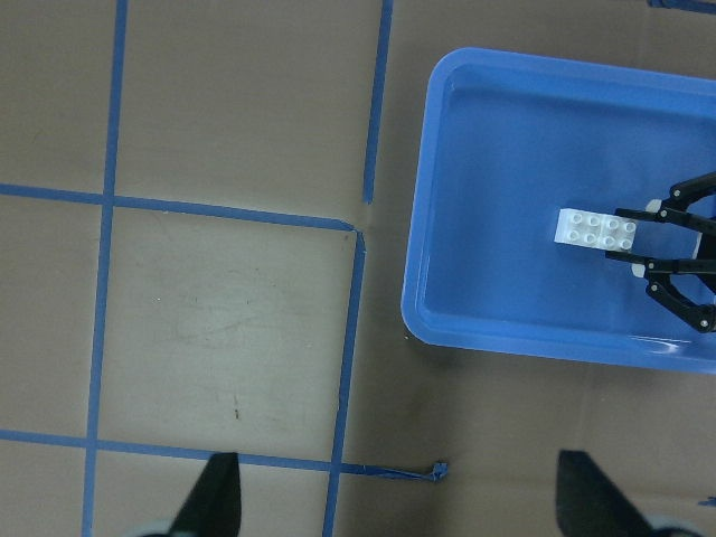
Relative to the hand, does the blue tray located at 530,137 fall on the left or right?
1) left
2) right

2

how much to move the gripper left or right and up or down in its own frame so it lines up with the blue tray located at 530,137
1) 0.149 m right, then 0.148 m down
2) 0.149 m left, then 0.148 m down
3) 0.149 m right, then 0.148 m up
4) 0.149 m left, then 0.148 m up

3

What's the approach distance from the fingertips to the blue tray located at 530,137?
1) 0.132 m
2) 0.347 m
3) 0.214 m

2

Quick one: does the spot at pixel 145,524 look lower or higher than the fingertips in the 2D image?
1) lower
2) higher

1

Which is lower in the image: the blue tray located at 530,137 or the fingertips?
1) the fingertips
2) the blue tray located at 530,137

1

